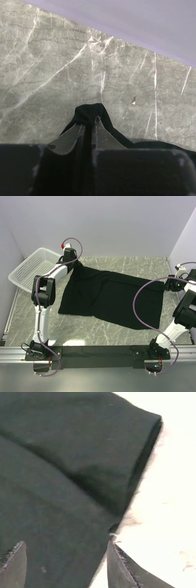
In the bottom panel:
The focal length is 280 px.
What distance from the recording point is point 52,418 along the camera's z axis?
0.224 m

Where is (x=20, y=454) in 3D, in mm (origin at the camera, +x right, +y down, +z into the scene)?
(-61, -27, 216)

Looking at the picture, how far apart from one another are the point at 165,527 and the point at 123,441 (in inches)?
2.75

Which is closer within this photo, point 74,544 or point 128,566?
point 128,566

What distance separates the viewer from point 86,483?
0.209 metres

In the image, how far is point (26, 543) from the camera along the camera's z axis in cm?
22.5

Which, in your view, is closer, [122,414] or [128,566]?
[128,566]

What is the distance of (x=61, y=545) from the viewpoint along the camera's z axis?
0.219m

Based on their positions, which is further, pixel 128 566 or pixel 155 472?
pixel 155 472

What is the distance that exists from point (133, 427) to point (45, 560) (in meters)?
0.122

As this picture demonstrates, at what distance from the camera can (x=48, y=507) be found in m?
0.222

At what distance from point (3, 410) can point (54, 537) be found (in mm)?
114

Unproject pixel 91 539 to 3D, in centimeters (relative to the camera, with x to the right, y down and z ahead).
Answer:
(-0.5, 3.9, 21.5)

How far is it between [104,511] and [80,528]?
2.9 centimetres

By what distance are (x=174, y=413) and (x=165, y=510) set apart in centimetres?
7.0

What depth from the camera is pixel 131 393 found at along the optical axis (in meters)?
0.216

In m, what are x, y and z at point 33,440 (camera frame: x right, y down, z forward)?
(-0.051, -0.039, 0.222)

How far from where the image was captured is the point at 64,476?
20.4 centimetres

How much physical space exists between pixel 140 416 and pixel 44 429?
76 mm

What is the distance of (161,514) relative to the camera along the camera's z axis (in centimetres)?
21.0

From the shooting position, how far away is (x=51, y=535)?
8.71 inches
